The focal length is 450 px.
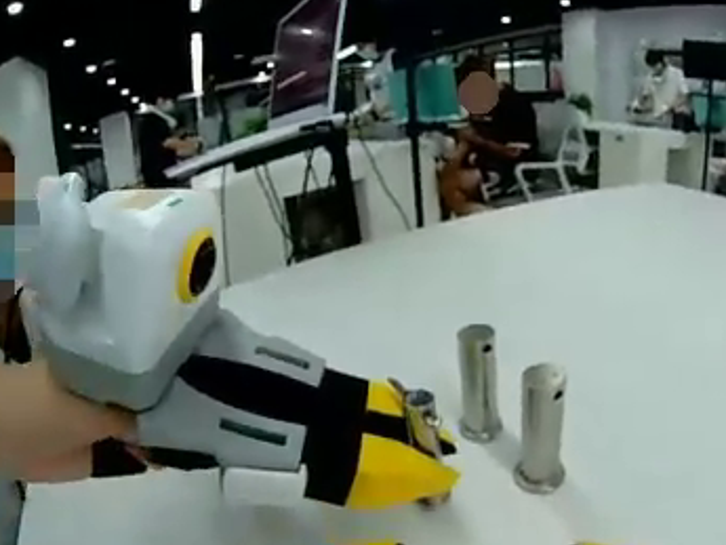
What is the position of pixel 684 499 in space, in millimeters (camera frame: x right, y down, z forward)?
(150, 105, 150)

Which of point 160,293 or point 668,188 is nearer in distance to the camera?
point 160,293

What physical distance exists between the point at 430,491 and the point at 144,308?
4.93 inches

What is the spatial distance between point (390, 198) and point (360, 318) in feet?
5.69

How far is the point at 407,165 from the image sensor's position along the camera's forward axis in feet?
6.71

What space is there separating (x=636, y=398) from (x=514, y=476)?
0.335ft

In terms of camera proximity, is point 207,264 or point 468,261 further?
point 468,261

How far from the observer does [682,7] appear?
3767 mm

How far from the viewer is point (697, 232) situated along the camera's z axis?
0.51 meters

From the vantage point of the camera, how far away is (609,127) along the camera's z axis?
2981 millimetres

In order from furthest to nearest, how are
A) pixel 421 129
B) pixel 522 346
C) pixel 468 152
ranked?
pixel 468 152 > pixel 421 129 > pixel 522 346

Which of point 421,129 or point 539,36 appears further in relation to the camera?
point 539,36

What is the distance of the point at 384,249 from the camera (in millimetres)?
576

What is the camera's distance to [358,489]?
151 millimetres

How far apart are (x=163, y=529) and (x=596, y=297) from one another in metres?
0.38

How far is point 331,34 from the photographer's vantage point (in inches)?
23.49

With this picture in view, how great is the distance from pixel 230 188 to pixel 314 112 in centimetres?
142.0

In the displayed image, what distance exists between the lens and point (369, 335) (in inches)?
14.34

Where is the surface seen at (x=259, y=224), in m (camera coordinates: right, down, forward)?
(-0.481, -0.231, 2.028)

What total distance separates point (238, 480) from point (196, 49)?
5626 mm

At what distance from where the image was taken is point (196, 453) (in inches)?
5.50

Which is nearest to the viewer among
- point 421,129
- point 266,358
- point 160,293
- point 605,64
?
point 160,293

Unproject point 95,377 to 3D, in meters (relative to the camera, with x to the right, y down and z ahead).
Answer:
(-0.094, 0.030, 0.131)
